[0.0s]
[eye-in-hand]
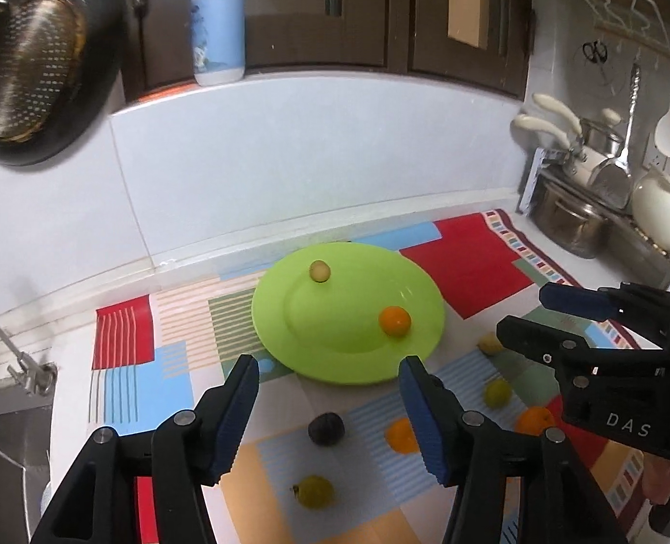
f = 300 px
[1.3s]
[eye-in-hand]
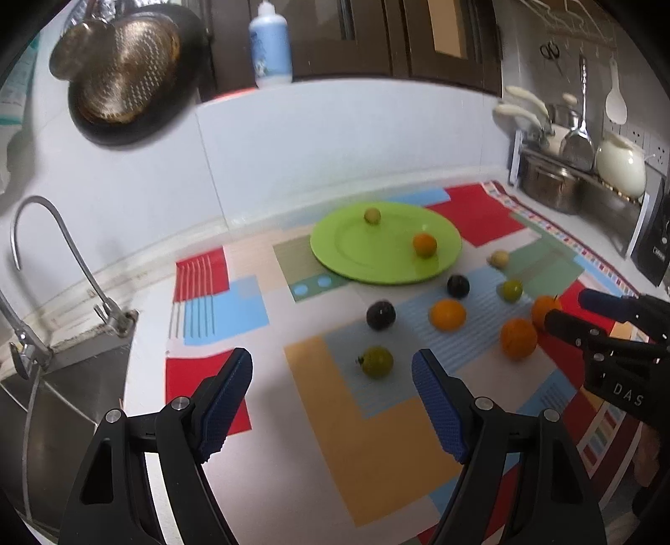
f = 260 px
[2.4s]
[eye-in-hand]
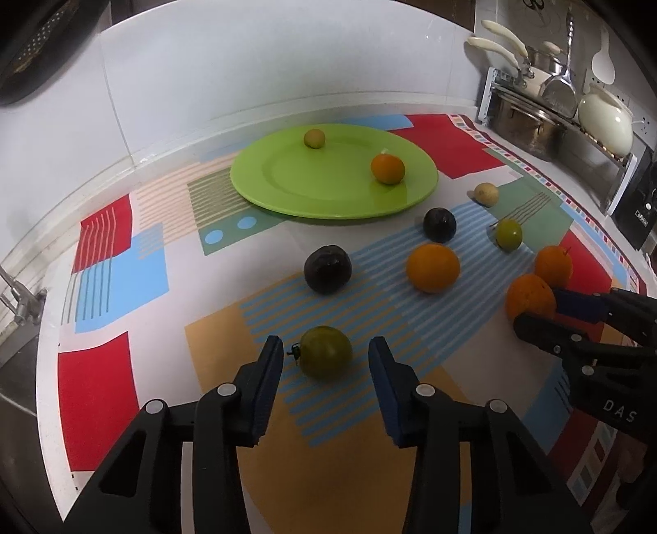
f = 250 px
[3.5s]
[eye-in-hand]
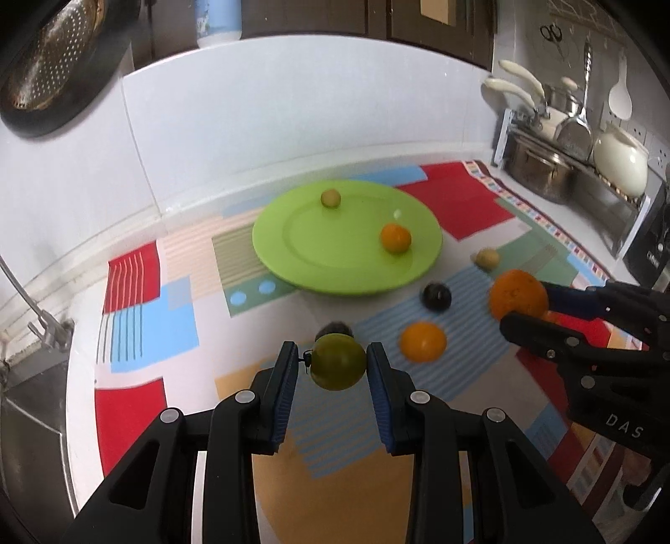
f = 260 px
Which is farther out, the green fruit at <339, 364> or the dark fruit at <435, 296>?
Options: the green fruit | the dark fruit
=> the dark fruit
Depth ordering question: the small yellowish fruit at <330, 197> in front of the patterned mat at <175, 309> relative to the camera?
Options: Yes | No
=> No
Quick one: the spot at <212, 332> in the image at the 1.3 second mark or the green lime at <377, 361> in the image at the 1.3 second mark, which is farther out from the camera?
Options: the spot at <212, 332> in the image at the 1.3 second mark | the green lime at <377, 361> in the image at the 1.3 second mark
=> the spot at <212, 332> in the image at the 1.3 second mark
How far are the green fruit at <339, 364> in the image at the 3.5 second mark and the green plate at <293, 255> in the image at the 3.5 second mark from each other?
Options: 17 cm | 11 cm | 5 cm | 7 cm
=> 17 cm
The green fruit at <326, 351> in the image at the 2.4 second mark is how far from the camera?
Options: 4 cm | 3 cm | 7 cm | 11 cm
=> 11 cm
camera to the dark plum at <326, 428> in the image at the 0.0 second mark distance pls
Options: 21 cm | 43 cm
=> 21 cm
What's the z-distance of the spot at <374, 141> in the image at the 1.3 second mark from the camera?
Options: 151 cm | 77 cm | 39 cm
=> 39 cm
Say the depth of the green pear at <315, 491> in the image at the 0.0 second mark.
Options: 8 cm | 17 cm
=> 17 cm
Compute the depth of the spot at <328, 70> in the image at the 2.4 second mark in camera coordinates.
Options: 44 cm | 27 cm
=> 27 cm
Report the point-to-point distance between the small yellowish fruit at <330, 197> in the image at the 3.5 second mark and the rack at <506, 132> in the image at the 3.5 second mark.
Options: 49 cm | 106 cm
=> 49 cm
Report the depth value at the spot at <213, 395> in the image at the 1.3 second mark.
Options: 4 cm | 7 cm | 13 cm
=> 7 cm
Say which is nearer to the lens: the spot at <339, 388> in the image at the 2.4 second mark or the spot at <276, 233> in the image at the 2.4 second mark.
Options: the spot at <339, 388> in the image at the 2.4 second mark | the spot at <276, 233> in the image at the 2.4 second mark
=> the spot at <339, 388> in the image at the 2.4 second mark
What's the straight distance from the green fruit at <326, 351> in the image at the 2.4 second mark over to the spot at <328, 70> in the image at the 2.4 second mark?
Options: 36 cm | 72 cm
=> 36 cm
